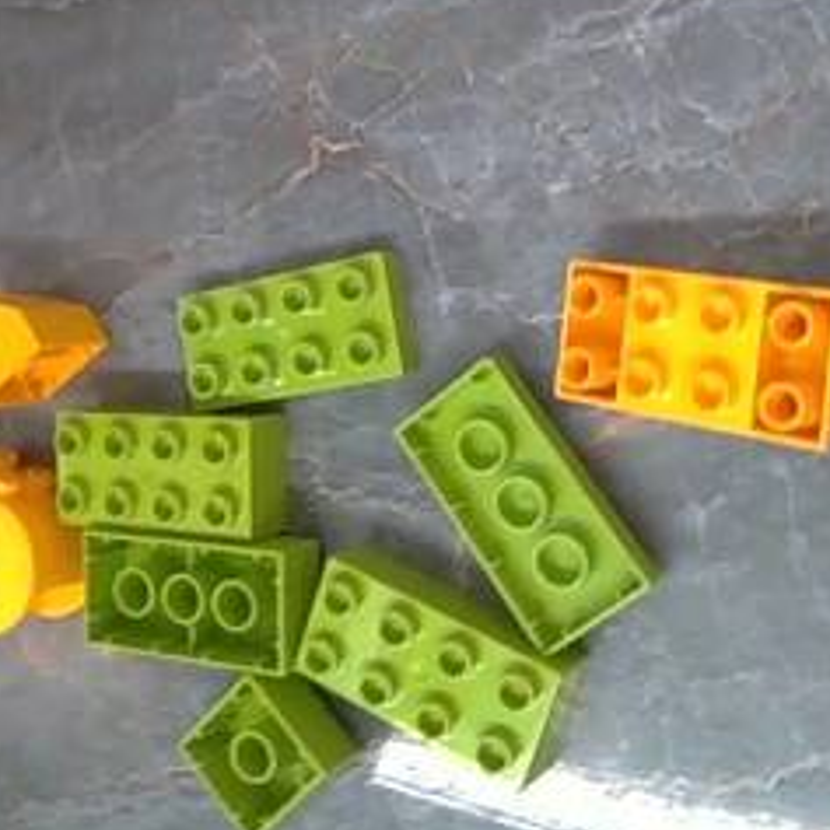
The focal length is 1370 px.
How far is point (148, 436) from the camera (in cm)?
36.5
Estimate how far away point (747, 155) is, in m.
0.304
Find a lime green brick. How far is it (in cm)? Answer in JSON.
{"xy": [264, 747], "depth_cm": 35.4}
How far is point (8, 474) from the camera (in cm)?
39.1
